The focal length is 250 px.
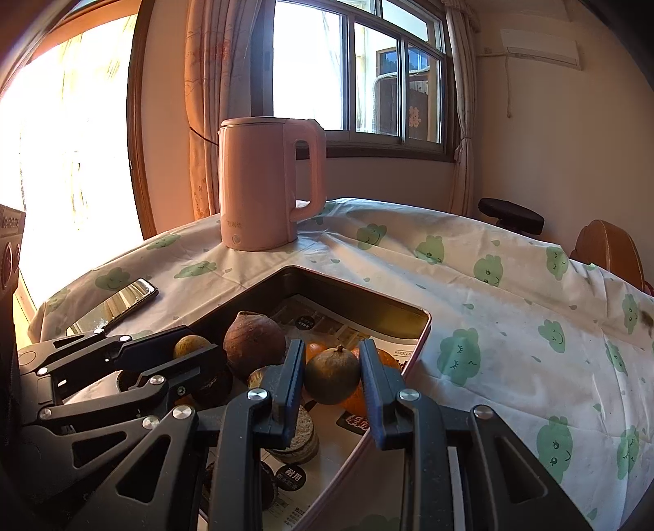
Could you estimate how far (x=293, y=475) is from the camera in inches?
4.63

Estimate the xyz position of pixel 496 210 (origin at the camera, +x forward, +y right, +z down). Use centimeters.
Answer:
(155.2, 126.4, -54.1)

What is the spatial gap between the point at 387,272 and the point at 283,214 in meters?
0.193

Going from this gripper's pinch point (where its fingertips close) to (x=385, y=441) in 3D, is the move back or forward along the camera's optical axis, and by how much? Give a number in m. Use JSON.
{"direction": "back", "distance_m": 0.065}

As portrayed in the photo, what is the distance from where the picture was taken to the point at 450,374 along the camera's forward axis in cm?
18.2

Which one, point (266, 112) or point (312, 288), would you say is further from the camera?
point (266, 112)

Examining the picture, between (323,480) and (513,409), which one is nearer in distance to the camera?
(323,480)

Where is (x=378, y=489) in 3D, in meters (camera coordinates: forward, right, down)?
(0.109, 0.029, 0.123)

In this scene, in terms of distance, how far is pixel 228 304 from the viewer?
19.7cm

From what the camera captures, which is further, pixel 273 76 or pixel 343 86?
pixel 343 86

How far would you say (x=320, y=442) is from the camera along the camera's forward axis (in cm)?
13.9

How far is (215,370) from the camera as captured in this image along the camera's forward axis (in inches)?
4.72

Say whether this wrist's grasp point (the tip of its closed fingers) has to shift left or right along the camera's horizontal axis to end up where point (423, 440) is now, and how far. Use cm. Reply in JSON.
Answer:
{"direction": "right", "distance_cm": 2.4}

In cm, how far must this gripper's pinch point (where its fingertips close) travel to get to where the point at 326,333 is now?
10.1

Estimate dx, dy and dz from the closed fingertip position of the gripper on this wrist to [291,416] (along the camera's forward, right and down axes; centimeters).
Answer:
(-5.5, -1.4, 0.9)

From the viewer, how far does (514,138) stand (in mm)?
1538

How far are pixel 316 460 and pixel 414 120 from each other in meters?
2.145

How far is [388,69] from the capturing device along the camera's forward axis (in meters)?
1.262

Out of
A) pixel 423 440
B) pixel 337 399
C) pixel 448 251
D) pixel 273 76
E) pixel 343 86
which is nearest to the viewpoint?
pixel 423 440

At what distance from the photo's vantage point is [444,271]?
31.1 centimetres

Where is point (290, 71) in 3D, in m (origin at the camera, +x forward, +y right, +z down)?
(0.941, -0.200, -1.081)

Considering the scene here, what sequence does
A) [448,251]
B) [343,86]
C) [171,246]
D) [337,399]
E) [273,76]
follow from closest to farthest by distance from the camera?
[337,399]
[448,251]
[171,246]
[273,76]
[343,86]

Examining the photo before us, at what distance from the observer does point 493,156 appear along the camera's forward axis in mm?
1791

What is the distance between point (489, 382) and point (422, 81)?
228.2 cm

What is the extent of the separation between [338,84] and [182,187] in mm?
1048

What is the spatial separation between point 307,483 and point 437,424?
103 mm

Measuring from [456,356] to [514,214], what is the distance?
73.12 inches
